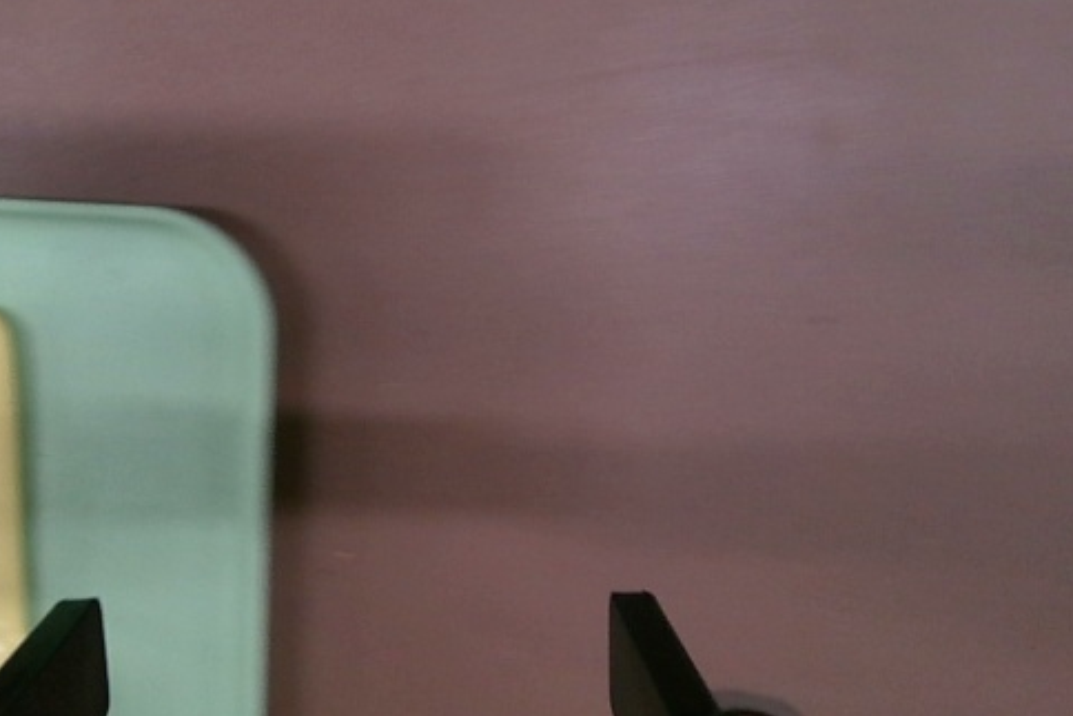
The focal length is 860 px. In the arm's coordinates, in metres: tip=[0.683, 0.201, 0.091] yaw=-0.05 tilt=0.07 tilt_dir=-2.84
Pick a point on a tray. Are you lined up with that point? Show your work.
Tray: pixel (140, 315)
Going straight down, the gripper lands at: (397, 454)
Gap right in the picture ~ -0.073 m
Gap up in the picture ~ 0.043 m
Picture right, in the arm's axes = (cos(yaw), sin(yaw)) = (cos(-0.05), sin(-0.05)) = (0.999, -0.050)
Picture up, in the arm's axes = (-sin(yaw), cos(yaw)) = (0.050, 0.999)
Move = gap right * picture right + gap up * picture up = -0.073 * (0.999, -0.050) + 0.043 * (0.050, 0.999) = (-0.071, 0.047) m
Target = tip + move = (0.683, 0.201) + (-0.071, 0.047) = (0.612, 0.248) m
Length of the move = sqrt((-0.071)**2 + 0.047**2) = 0.085 m
Lined up (within 0.02 m)? 0.085 >= 0.02, so no
